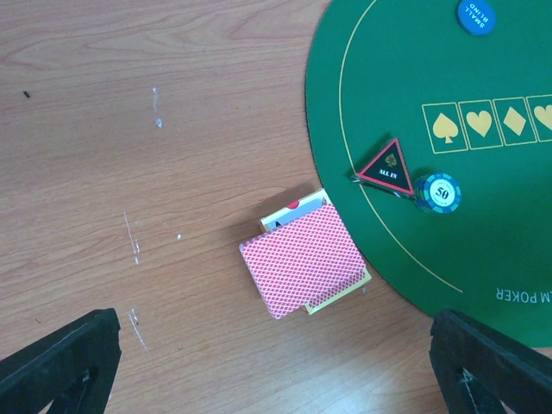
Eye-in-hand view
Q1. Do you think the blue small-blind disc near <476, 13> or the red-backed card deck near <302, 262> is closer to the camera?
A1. red-backed card deck

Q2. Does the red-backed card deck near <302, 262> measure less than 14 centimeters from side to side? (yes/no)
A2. Yes.

